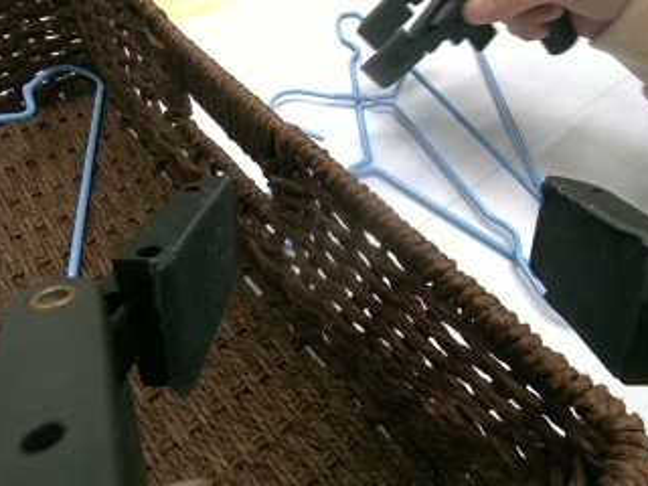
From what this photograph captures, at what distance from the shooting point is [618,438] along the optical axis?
0.098 m

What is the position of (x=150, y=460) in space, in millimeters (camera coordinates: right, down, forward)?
(-74, 93, 193)

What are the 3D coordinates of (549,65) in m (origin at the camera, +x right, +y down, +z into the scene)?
(0.227, -0.178, 0.423)

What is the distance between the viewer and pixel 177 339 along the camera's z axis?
8.1 cm

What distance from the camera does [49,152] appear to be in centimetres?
29.4

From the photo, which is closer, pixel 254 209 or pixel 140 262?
pixel 140 262

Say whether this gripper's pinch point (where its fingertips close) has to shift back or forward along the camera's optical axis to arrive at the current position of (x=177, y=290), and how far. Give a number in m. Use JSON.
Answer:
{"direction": "back", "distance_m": 0.028}

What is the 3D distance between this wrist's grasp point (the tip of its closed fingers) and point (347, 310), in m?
0.078

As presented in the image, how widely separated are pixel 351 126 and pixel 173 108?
0.146 metres

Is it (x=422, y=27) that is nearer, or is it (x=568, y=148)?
(x=422, y=27)

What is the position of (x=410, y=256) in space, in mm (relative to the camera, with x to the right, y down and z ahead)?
(26, 4, 133)

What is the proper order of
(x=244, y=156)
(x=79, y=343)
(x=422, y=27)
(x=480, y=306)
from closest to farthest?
(x=79, y=343) < (x=480, y=306) < (x=422, y=27) < (x=244, y=156)

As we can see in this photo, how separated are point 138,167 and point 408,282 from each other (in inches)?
8.62

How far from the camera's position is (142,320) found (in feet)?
0.262

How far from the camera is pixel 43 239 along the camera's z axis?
256mm

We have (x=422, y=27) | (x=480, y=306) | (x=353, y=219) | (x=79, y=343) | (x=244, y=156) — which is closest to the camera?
(x=79, y=343)

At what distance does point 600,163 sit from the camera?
1.118 ft

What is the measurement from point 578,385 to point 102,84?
349 millimetres

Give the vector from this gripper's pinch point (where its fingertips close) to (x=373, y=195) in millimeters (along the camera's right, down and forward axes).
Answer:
(3, -11, 38)

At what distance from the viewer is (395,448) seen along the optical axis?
0.665 ft

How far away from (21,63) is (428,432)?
34.0 cm

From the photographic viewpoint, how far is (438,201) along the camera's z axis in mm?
302

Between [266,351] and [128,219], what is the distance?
118 millimetres

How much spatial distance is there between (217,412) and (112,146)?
19.4 centimetres

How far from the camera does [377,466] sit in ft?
0.646

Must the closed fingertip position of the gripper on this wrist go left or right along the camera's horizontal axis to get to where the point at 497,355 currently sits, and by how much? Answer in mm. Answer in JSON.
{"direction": "right", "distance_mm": 37}

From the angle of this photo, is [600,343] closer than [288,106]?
Yes
